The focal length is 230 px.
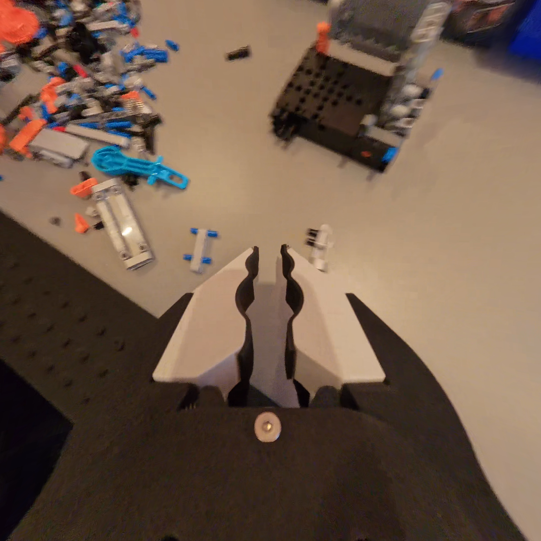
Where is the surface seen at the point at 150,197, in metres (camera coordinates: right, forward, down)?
(-0.114, 0.215, -0.069)

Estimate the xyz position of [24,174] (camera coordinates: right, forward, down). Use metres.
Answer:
(-0.257, 0.237, -0.100)

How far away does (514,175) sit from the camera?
0.574 feet

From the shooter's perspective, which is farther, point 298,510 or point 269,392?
point 269,392

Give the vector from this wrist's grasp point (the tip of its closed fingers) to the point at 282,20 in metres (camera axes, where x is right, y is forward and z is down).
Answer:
(0.011, 0.069, -0.229)

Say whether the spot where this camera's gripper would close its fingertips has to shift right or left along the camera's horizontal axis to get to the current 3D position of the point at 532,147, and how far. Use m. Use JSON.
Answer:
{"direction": "right", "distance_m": 0.203}

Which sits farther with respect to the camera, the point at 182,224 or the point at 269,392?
the point at 182,224

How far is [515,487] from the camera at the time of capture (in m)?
0.149

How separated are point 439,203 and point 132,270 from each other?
0.867 feet

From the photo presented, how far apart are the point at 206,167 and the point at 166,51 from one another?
0.446ft

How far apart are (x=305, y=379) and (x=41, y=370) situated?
231 millimetres

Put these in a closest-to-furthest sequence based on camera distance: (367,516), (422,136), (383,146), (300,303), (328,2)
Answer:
(367,516) → (300,303) → (383,146) → (422,136) → (328,2)

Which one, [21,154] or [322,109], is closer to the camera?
[322,109]

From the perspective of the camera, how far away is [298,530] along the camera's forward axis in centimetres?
3.7

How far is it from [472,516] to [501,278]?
19.0cm

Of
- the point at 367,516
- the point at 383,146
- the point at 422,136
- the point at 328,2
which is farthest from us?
the point at 328,2

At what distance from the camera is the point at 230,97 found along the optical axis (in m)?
0.218

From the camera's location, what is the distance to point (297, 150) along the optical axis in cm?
20.2

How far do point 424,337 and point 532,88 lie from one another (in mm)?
218

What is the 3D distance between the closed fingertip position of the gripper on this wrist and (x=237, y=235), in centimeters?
5.7

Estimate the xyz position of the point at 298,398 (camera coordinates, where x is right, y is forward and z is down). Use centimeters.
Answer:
(2.2, 17.4, 9.8)

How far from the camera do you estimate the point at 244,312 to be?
4.05 inches

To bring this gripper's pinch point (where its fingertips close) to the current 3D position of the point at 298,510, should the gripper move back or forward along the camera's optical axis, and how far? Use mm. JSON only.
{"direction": "back", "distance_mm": 114}

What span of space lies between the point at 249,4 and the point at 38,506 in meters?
0.363

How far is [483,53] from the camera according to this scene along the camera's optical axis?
0.191m

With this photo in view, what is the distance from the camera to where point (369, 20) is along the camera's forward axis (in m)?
0.151

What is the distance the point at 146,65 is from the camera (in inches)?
9.15
